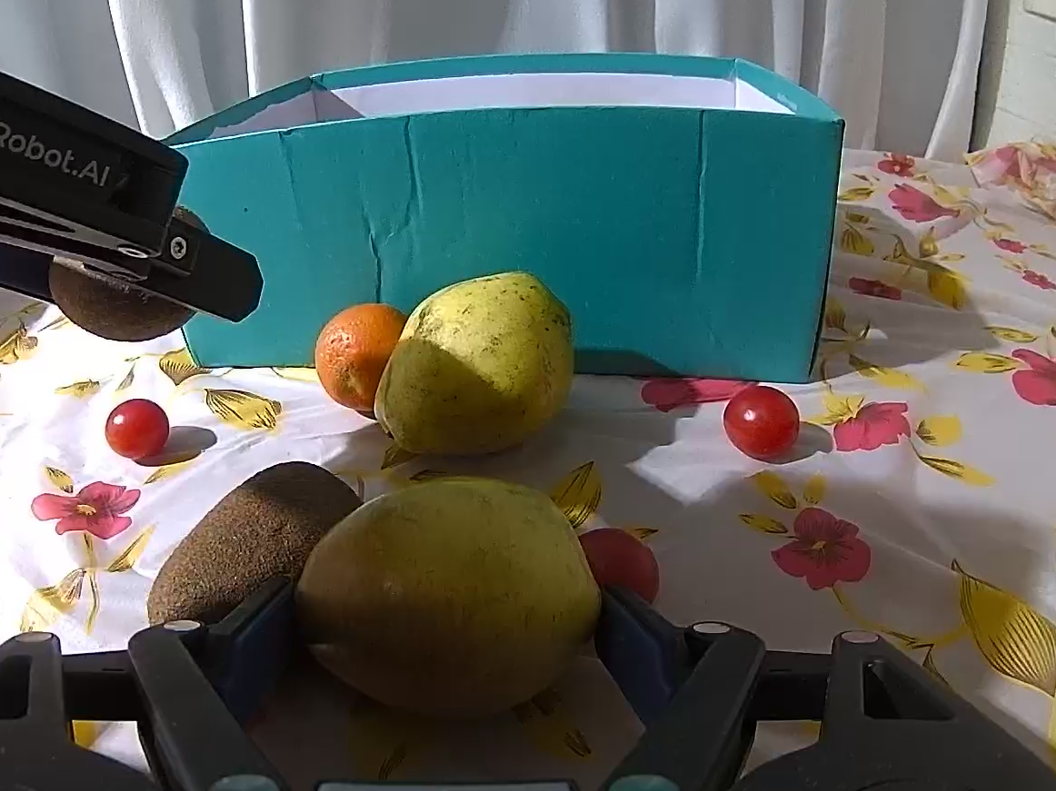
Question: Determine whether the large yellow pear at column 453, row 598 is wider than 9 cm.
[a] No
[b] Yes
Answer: a

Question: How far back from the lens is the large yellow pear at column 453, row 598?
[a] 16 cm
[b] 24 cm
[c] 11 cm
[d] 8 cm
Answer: c

